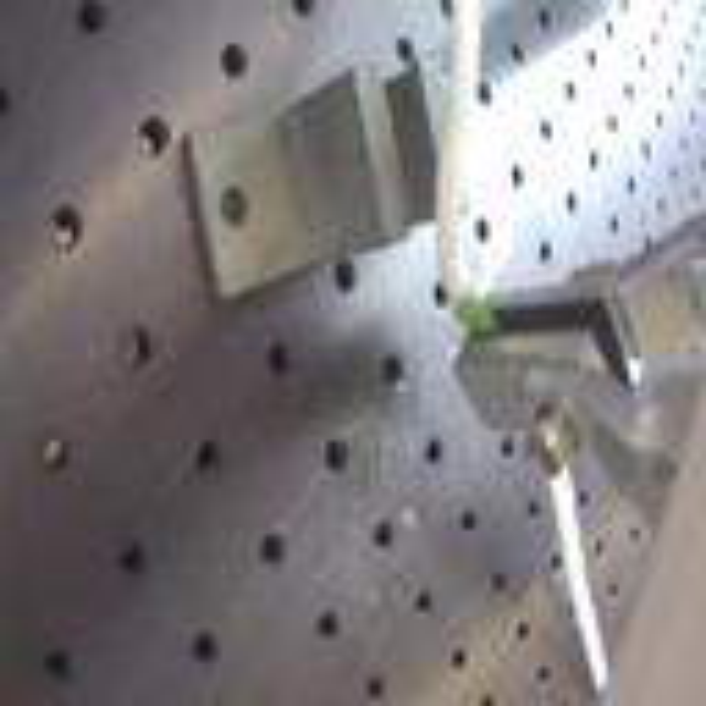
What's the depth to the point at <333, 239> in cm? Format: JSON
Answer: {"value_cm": 13.7}
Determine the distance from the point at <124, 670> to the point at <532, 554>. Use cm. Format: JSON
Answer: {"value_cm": 14.8}
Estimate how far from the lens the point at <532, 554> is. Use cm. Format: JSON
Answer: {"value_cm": 20.7}
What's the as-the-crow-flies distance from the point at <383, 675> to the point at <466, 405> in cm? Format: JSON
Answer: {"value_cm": 6.8}
